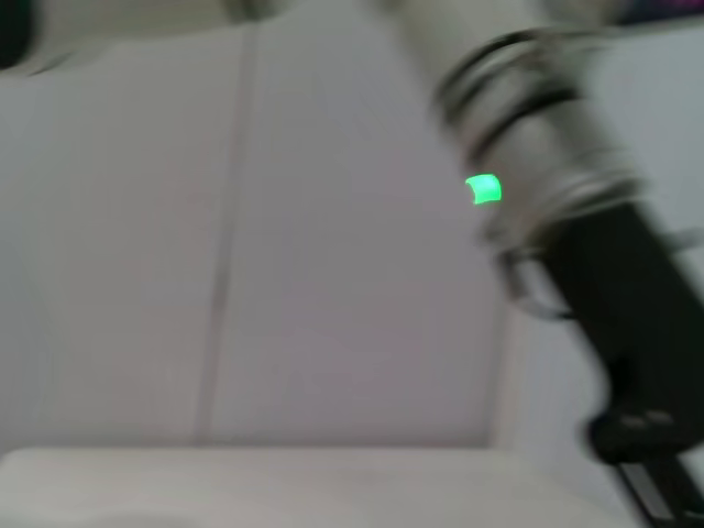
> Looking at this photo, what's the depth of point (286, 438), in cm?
roughly 76.2 cm
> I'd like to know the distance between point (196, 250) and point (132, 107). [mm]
roughly 159 mm
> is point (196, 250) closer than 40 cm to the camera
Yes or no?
no
